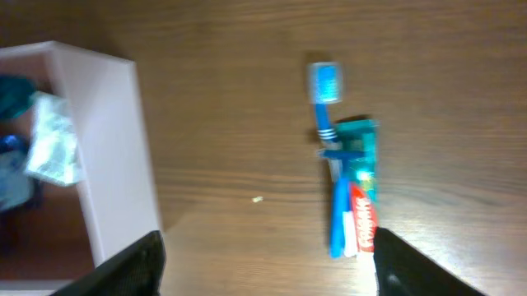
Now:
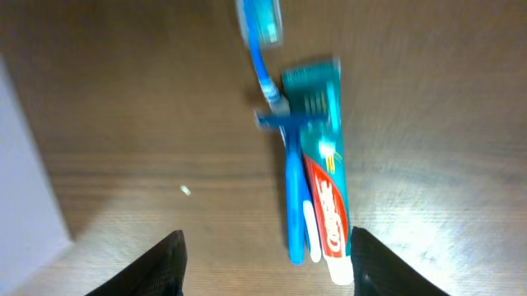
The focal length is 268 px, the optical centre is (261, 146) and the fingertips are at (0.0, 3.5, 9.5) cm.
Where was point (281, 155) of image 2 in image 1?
[331, 178]
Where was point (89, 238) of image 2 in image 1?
[177, 232]
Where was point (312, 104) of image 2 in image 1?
[357, 145]
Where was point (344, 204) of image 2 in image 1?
[376, 214]
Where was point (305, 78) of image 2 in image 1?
[354, 129]
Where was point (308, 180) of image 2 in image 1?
[350, 197]
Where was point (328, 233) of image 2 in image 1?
[362, 234]
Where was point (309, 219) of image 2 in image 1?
[347, 225]
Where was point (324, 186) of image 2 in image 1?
[362, 201]
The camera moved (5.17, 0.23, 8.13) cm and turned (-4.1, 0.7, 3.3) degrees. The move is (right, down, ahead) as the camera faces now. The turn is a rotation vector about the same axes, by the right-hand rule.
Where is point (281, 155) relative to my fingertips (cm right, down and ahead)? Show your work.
In image 1: (331, 178)
Lens distortion: small
With the camera's turn undone = (331, 178) rotated by (4.1, -0.7, -3.3) degrees = (328, 155)
Shift in x = 328 - 281 = 47 px
Pixels from centre = 328 - 261 = 67 px
Depth = (focal length · move right - pixels from centre · move ahead) / shift = (268 · 5.17 - 67 · 8.13) / 47 = (1385.56 - 544.71) / 47 = 840.85 / 47 = 17.9 cm
Right of the camera = (x - centre x) · depth / focal length = (281 - 261) · 17.9 / 268 = 1.3 cm
Down from the camera = (y - centre y) · depth / focal length = (155 - 146) · 17.9 / 268 = 0.6 cm
Offset = (right, down, depth) - fingertips = (1.3, 0.6, 17.9) - (0.0, 3.5, 9.5) = (1.3, -2.9, 8.4) cm
Between the fingers? no
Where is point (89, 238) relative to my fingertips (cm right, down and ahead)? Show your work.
In image 1: (177, 232)
Lens distortion: small
With the camera's turn undone = (177, 232) rotated by (4.1, -0.7, -3.3) degrees = (180, 216)
Shift in x = 180 - 89 = 91 px
Pixels from centre = 180 - 261 = -81 px
Depth = (focal length · move right - pixels from centre · move ahead) / shift = (268 · 5.17 - (-81) · 8.13) / 91 = (1385.56 - (-658.53)) / 91 = 2044.09 / 91 = 22.5 cm
Right of the camera ≈ -14.6 cm
Down from the camera ≈ 7.8 cm
Offset = (right, down, depth) - fingertips = (-14.6, 7.8, 22.5) - (0.0, 3.5, 9.5) = (-14.6, 4.3, 13.0) cm
Between the fingers? no
